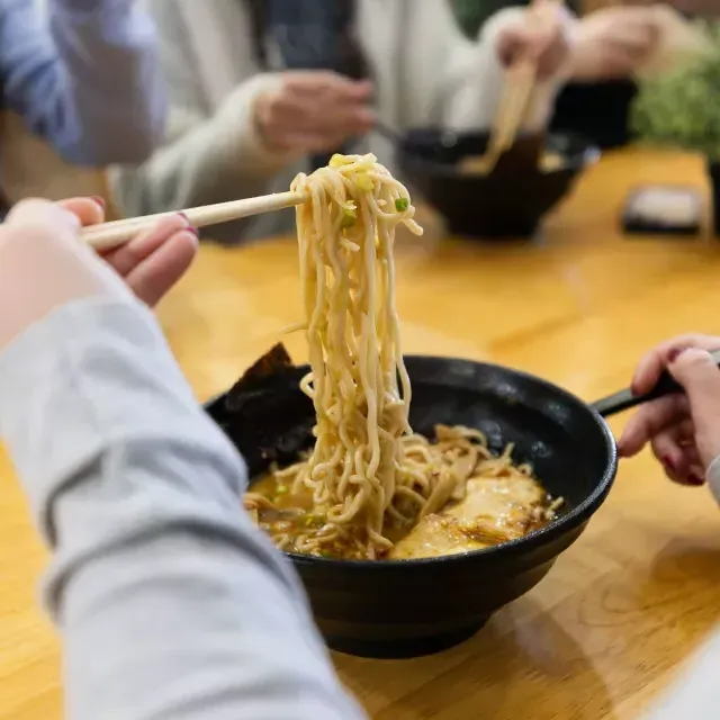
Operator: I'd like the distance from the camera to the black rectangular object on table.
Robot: The camera is 1.385 m from the black rectangular object on table.
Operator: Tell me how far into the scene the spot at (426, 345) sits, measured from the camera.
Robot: It's roughly 1.046 m from the lens.
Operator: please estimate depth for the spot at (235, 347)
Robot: I'd say 1.048 m.
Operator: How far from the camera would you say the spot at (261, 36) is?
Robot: The depth is 1.662 m.
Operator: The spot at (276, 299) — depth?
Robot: 1.167 m.
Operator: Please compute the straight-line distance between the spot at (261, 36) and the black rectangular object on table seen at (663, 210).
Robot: The distance is about 0.571 m.
